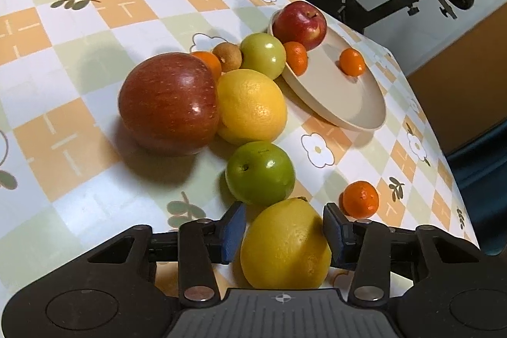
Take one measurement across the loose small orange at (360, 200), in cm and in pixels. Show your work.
True size ≈ 3.9 cm
Edges: (338, 200), (379, 200)
Size in pixels = 379 - 338 = 41 px
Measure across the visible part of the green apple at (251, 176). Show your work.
True size ≈ 4.4 cm
Edges: (228, 187), (291, 160)
Size in pixels = sqrt((291 - 228)^2 + (187 - 160)^2) = 69 px
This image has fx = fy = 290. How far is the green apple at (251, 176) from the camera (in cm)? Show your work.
Depth = focal length * true size / size in pixels = 290 * 4.4 / 69 = 18.5 cm
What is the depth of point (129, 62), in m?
0.195
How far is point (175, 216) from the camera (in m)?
0.165
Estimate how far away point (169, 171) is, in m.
0.177
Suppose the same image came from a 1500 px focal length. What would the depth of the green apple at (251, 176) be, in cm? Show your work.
Depth = focal length * true size / size in pixels = 1500 * 4.4 / 69 = 95.7 cm
